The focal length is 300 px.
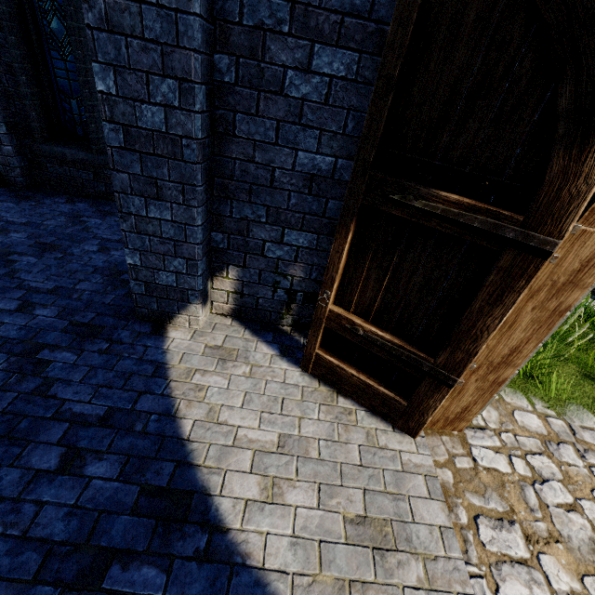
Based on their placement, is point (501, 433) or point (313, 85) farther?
point (501, 433)

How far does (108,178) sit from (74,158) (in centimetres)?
59

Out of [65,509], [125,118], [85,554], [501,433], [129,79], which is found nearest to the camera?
[85,554]

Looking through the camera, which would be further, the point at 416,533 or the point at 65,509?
the point at 416,533

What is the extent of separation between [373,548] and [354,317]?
1.70 metres

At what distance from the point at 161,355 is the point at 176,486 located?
1.35 meters

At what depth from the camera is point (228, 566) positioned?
74.9 inches

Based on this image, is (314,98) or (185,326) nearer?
(314,98)

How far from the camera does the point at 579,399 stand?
3824mm

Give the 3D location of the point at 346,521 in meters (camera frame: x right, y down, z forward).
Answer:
(0.36, 1.67, 2.22)

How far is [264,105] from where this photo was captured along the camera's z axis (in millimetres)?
2504

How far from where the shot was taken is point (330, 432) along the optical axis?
278 cm

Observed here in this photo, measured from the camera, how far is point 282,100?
248 cm

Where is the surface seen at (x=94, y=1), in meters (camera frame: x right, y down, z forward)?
(-1.35, -1.96, 1.97)

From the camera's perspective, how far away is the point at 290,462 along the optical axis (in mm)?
2498

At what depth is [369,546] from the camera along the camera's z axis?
6.97 feet

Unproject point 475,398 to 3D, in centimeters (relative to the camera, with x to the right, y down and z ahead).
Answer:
(165, 93, 276)

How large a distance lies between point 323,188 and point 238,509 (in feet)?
9.08

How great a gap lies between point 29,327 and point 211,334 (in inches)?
73.4

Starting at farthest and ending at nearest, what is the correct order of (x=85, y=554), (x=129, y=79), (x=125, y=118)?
1. (x=125, y=118)
2. (x=129, y=79)
3. (x=85, y=554)

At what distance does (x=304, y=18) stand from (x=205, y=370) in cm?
313

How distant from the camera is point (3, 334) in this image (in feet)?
9.94

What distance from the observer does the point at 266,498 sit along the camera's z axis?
2.25m
